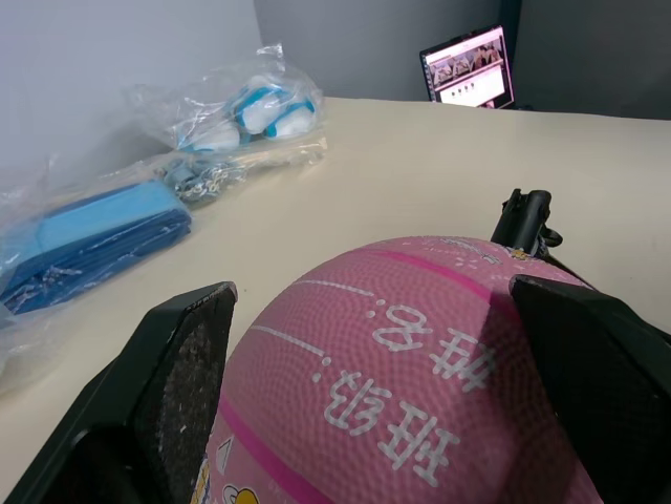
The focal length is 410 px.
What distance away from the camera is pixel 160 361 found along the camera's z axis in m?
0.063

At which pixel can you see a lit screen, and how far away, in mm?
(469, 64), 886 mm

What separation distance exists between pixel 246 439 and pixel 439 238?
81 millimetres

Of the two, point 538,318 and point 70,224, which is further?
point 70,224

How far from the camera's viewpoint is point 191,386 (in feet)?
0.238

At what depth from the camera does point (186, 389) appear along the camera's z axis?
0.231ft

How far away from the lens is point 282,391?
0.095 metres

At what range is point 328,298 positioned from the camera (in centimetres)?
11.0

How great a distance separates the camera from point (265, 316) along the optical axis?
12.6 cm

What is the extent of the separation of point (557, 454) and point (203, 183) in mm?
476

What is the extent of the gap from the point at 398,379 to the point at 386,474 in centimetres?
1.8

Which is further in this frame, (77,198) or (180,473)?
(77,198)

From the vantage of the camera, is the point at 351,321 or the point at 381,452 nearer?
the point at 381,452

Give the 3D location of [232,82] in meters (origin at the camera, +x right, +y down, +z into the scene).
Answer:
(-0.152, -0.256, 0.629)

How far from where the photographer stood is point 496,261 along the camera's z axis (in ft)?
0.368

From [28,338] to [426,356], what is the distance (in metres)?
0.350

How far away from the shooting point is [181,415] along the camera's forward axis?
0.068 meters

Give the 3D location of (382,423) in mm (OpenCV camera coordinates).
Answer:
(10, 35, 80)
